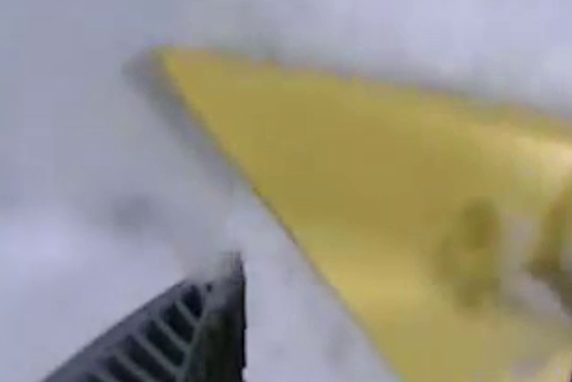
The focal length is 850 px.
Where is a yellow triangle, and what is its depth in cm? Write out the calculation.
Position in the image: (407, 191)
Opposite edges: (331, 284), (546, 118)
Size in pixels = √((546 - 331)² + (284 - 118)²) = 272 px
Actual size ≈ 4.1 cm
Distance = focal length · actual size / size in pixels = 850 · 4.1 / 272 = 12.8 cm
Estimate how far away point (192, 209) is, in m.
0.135
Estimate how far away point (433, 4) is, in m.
0.119
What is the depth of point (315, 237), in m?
0.129
